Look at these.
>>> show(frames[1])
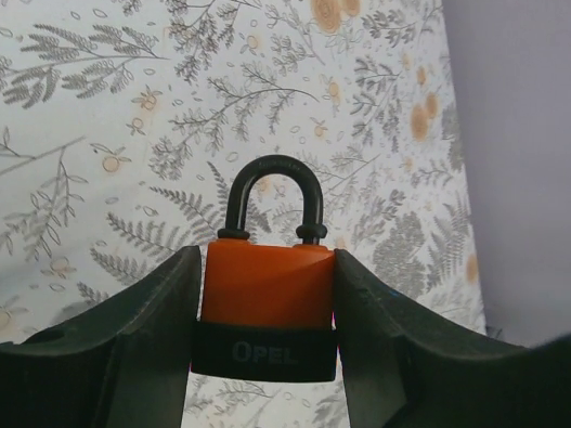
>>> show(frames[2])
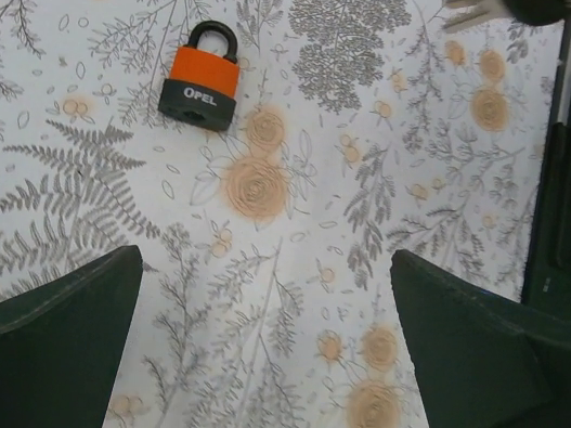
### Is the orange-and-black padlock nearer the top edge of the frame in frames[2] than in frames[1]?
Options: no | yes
yes

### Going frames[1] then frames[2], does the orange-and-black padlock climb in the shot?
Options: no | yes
yes

